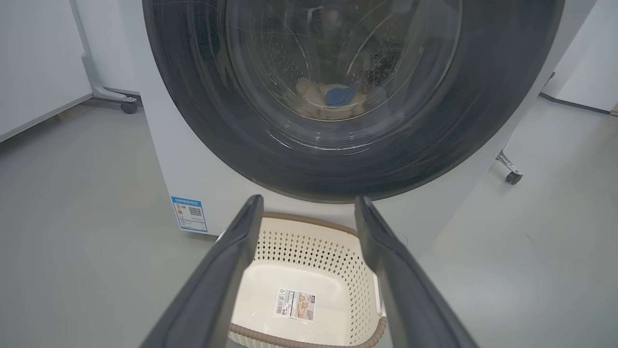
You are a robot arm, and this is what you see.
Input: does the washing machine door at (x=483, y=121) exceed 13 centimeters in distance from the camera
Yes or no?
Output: yes
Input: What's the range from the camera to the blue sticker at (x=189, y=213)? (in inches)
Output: 21.2 inches
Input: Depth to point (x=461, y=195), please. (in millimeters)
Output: 444 millimeters
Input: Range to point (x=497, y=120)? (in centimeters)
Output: 30.8 centimeters
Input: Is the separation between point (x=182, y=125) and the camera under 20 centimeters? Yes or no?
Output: no
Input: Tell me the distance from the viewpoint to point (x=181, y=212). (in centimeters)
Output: 54.0 centimeters
